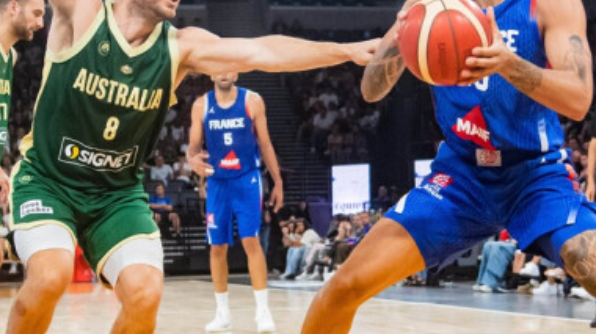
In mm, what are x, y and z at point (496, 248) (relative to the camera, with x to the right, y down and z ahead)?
(2544, 1052, 14366)

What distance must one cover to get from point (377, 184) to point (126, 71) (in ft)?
70.1

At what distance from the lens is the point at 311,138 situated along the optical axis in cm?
2695

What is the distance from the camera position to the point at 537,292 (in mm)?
13399

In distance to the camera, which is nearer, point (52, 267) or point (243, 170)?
point (52, 267)

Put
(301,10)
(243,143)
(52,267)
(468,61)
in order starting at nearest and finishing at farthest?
(468,61)
(52,267)
(243,143)
(301,10)

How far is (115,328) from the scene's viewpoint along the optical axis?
14.6 ft

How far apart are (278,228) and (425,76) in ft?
55.5

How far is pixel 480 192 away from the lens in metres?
4.17

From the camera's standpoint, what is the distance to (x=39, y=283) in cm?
445

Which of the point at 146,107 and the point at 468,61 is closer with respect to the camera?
the point at 468,61

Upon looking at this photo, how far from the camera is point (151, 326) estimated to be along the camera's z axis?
4473mm

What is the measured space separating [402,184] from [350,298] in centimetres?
2103

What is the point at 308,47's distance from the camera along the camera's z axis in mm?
4657

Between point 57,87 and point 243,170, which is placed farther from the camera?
point 243,170

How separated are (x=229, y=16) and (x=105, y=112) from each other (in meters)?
26.7

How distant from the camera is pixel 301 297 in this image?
43.9ft

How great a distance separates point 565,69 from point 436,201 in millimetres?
728

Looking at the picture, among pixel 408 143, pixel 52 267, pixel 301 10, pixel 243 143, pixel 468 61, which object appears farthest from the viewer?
pixel 301 10

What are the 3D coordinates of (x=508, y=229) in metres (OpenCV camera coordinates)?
(0.80, 0.24, 4.23)

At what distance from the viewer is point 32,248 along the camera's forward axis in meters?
4.54

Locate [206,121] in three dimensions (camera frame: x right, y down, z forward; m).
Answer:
(-0.74, -0.37, 9.22)

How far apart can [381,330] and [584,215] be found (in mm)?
5288
